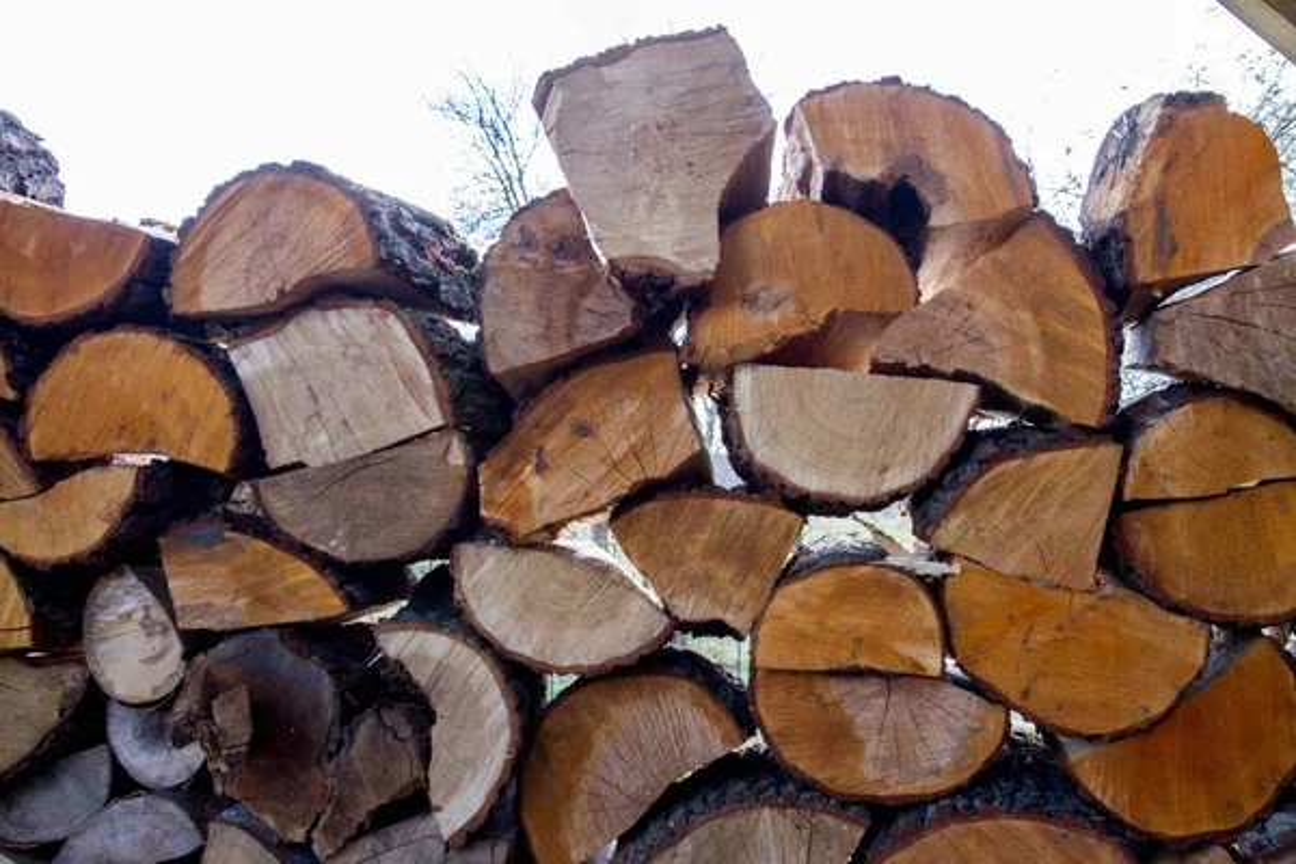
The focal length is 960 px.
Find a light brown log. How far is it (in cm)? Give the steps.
Position in the image: (659, 147)
Endpoints: (642, 39), (685, 284)
Apparent span = √((685 - 642)² + (284 - 39)²) = 249 px
Physical span ≈ 23.5 cm
Depth = focal length × physical span / apparent span = 960 × 23.5 / 249 = 90.6 cm
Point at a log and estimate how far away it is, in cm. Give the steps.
Position in the image: (314, 247)
Endpoints: (180, 245), (476, 255)
Apparent span = √((476 - 180)² + (255 - 245)²) = 296 px
Physical span ≈ 30.7 cm
Depth = focal length × physical span / apparent span = 960 × 30.7 / 296 = 99.6 cm
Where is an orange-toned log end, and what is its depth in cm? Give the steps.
Position in the image: (1072, 651)
Endpoints: (947, 618), (1191, 681)
Apparent span = √((1191 - 947)² + (681 - 618)²) = 252 px
Physical span ≈ 25.0 cm
Depth = focal length × physical span / apparent span = 960 × 25.0 / 252 = 95.2 cm
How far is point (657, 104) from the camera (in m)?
0.918
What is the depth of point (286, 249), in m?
0.988
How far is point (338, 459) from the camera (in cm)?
100.9
